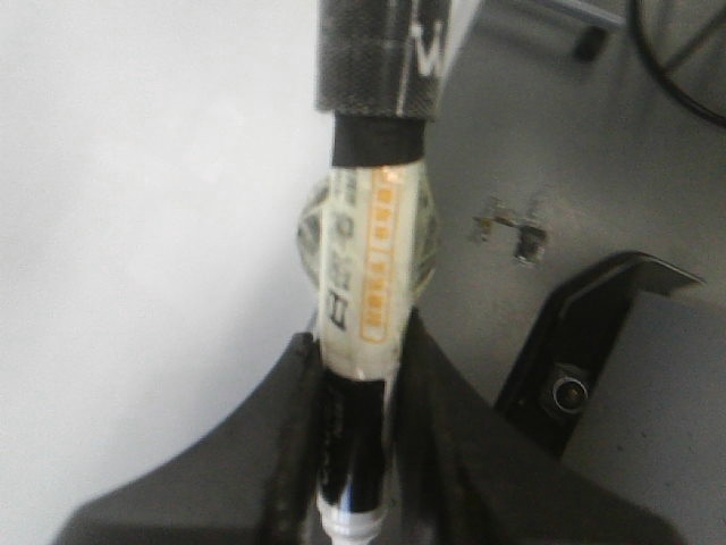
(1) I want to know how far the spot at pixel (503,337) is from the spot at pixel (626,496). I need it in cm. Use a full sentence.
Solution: The direct distance between the spot at pixel (503,337) and the spot at pixel (626,496) works out to 38.3 cm.
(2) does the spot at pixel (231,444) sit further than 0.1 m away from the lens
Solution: no
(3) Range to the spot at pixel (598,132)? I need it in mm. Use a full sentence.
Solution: The range from the camera to the spot at pixel (598,132) is 1030 mm.
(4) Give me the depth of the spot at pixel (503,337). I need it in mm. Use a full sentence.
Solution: The z-distance from the camera to the spot at pixel (503,337) is 1008 mm.
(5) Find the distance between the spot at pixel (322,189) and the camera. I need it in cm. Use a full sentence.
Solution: Along the camera's viewing axis, the spot at pixel (322,189) is 10.1 cm out.
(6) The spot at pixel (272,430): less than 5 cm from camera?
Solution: no
